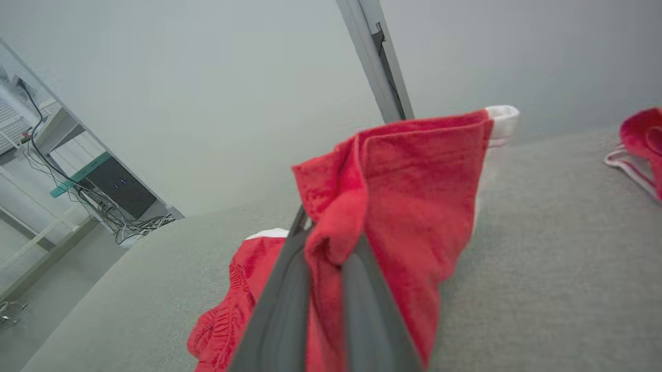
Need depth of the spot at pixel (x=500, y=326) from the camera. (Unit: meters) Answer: 0.148 m
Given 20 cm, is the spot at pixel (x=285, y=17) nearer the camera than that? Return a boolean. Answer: False
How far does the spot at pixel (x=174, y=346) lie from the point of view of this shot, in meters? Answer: 0.247 m
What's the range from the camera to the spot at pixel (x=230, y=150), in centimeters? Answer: 75.8 cm
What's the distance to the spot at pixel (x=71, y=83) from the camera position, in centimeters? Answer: 75.5 cm
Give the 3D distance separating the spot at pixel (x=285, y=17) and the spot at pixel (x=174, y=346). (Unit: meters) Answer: 0.543 m
